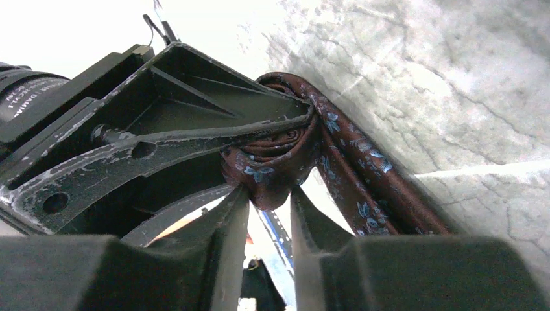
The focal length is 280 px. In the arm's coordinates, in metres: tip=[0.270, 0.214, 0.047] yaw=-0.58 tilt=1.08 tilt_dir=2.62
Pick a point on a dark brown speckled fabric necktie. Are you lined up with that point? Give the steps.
Dark brown speckled fabric necktie: pixel (384, 210)
Spot straight below the gripper: (327, 162)
Error right in the image ~ 0.045 m
Error up in the image ~ 0.030 m (as if seen from straight overhead; perspective puts the point's pixel below the landing spot)
Image right, in the arm's axes = (cos(yaw), sin(yaw)) = (cos(-0.58), sin(-0.58)) = (0.836, -0.548)
Image up, in the arm's axes = (-sin(yaw), cos(yaw)) = (0.548, 0.836)
Move = error right * image right + error up * image up = 0.045 * (0.836, -0.548) + 0.030 * (0.548, 0.836) = (0.054, 0.000) m
Target = tip + move = (0.270, 0.214) + (0.054, 0.000) = (0.324, 0.214) m
Length of the move = sqrt(0.054**2 + 0.000**2) = 0.054 m
Lined up (within 0.02 m)? 0.054 >= 0.02, so no
